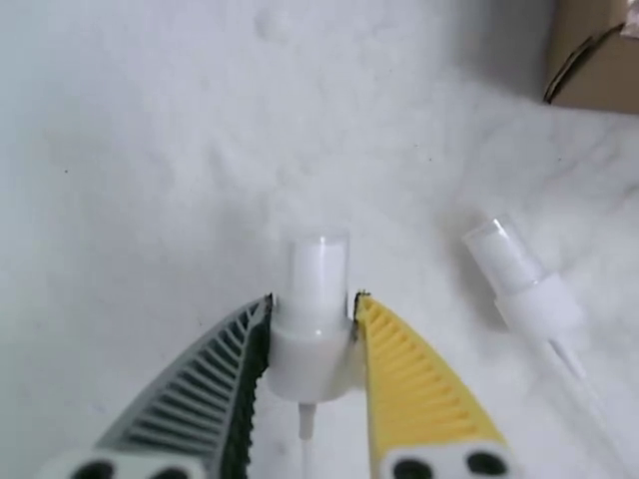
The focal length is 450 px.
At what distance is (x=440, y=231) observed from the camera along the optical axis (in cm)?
17.0

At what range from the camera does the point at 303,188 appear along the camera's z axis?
0.600ft

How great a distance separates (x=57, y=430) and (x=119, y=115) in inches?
5.45

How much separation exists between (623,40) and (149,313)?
185 millimetres

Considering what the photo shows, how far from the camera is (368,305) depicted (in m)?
0.130

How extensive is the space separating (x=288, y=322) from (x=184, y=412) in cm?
4.0

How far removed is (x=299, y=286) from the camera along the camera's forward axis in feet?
0.398

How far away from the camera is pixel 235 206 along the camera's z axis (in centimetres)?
18.8

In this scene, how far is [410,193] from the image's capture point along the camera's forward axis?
0.175 m

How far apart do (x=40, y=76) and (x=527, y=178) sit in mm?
222

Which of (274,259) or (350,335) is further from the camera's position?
(274,259)

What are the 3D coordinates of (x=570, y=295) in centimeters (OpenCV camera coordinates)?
(7.9, 1.7, 14.4)

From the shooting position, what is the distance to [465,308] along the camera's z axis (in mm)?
165

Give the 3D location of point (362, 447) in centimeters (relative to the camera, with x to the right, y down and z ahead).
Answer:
(1.5, 7.6, 16.7)

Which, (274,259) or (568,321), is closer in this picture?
(568,321)

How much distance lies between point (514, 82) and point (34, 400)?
23.6 cm

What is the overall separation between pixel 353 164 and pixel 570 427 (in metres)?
0.122

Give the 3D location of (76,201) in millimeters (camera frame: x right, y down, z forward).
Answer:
(-109, -18, 202)

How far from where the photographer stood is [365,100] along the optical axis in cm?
18.3

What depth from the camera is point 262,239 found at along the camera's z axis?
18.3 cm

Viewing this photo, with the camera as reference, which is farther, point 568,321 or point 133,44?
point 133,44
